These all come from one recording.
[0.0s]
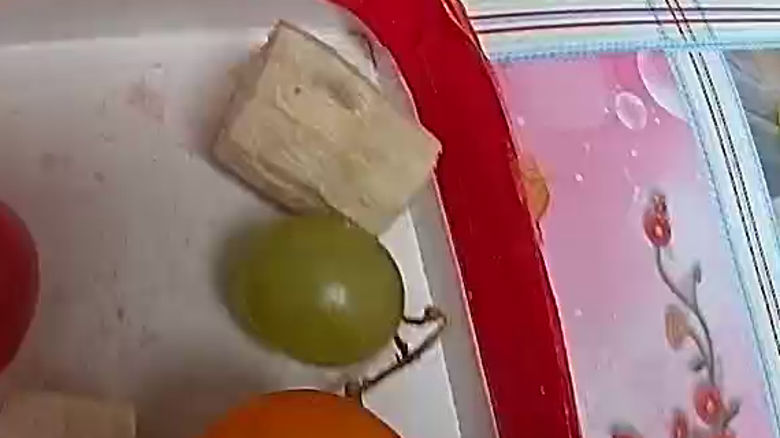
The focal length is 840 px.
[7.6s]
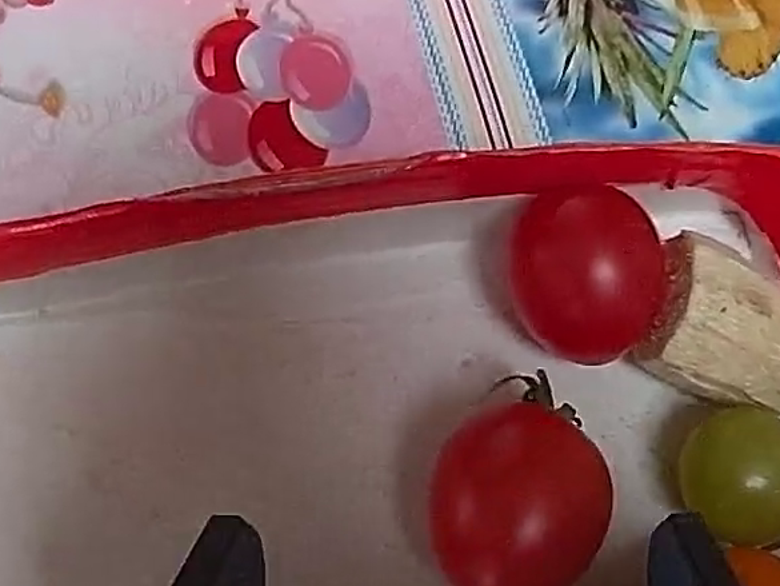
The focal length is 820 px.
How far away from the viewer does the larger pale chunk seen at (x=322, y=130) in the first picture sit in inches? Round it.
5 inches.
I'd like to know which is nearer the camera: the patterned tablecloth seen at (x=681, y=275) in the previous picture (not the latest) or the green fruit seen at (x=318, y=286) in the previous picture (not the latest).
The green fruit.
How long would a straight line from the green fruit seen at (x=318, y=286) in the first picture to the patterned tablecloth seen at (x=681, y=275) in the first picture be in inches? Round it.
4 inches.
